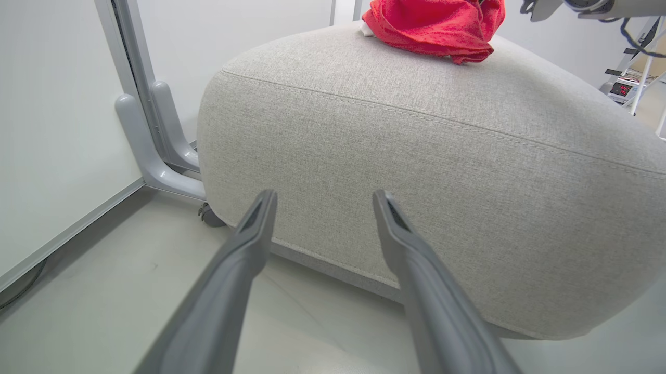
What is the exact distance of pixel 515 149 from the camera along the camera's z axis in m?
0.214

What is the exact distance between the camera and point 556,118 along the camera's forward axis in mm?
221

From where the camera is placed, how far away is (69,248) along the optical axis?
45.1 cm

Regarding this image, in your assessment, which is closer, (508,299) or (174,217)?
(508,299)

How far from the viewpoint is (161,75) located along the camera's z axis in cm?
49.8

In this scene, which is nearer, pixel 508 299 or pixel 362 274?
pixel 508 299

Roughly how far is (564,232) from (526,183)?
56 mm

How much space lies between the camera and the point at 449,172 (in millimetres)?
229

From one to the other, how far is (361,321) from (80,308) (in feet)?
1.429

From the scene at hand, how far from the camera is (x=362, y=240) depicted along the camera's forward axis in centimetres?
29.9

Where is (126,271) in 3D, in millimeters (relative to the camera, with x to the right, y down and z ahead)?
(-353, 161, 429)

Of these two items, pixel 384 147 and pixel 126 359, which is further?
pixel 126 359

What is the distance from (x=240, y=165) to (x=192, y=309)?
266mm

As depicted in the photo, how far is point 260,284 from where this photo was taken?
0.437 metres

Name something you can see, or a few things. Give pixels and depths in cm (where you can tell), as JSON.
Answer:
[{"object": "grey metal frame leg", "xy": [138, 134], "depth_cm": 47.2}, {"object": "caster", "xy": [210, 218]}]

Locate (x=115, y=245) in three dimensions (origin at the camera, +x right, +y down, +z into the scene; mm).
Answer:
(-404, 127, 466)

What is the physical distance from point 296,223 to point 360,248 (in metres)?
0.086

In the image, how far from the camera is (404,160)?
0.783 ft
